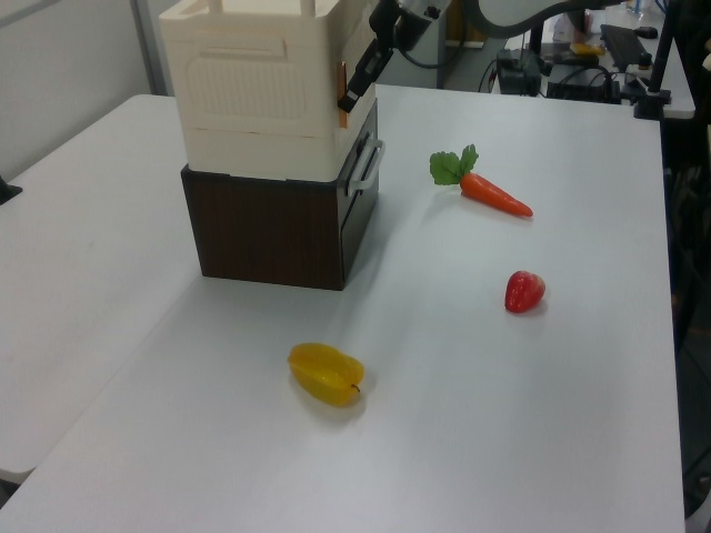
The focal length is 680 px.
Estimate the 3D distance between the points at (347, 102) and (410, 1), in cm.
18.4
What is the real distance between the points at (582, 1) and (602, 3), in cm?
2.3
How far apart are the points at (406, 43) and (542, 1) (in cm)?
21.3
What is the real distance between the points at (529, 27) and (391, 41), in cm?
20.1
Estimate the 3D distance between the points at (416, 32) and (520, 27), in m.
0.172
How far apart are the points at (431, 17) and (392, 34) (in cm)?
5.6
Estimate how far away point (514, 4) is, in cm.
77.1
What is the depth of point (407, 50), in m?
0.941
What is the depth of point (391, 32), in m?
0.915
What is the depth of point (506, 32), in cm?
80.2
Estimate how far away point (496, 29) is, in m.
0.799
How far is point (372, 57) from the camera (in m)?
0.935
